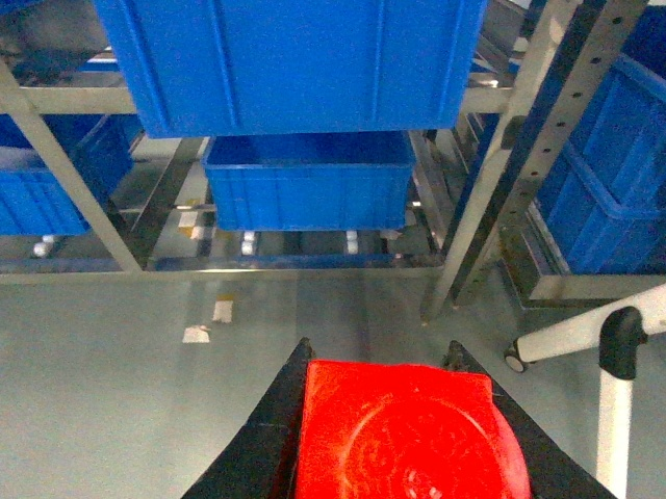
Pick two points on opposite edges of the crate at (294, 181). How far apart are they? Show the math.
Actual size: about 40.2 cm
Edge pixels: (211, 184), (408, 179)
Size in pixels = sqrt((408 - 211)^2 + (184 - 179)^2) = 197 px
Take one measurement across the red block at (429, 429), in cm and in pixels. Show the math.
Actual size: about 3.2 cm
Edge pixels: (302, 429), (510, 429)
Size in pixels = 510 - 302 = 208 px
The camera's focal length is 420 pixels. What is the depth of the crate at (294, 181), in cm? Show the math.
Depth = focal length * actual size / size in pixels = 420 * 40.2 / 197 = 85.7 cm
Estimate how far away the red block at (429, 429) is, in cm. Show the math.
Depth = focal length * actual size / size in pixels = 420 * 3.2 / 208 = 6.5 cm
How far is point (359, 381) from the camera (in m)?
0.071
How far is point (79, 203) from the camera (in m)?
0.696
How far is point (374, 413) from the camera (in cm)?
6.5
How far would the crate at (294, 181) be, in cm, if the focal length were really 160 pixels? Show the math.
Depth = focal length * actual size / size in pixels = 160 * 40.2 / 197 = 32.6 cm
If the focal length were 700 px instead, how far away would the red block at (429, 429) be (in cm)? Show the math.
Depth = focal length * actual size / size in pixels = 700 * 3.2 / 208 = 10.8 cm
